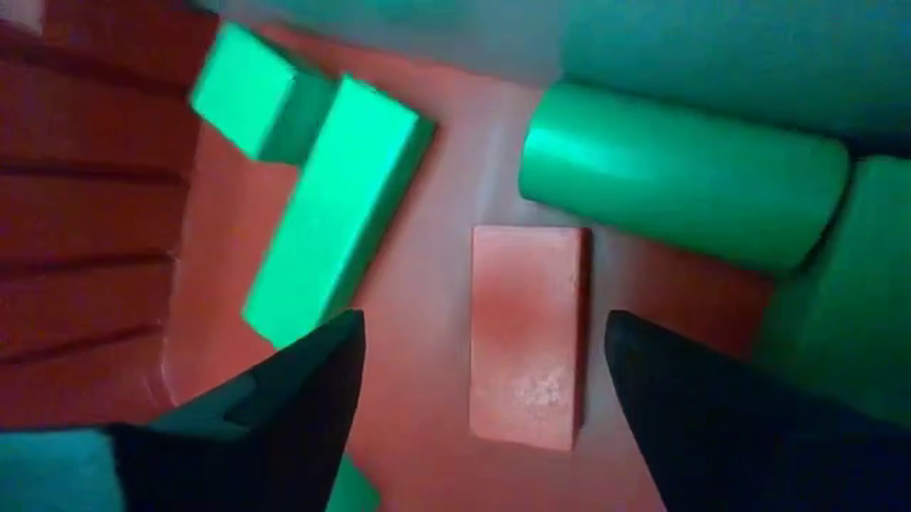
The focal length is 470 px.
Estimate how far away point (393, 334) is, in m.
0.154
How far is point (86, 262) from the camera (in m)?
0.161
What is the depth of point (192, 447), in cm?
4.5
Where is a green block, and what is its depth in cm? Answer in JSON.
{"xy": [338, 209], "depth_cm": 14.4}
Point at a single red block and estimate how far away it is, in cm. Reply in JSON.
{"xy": [530, 337], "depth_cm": 12.2}
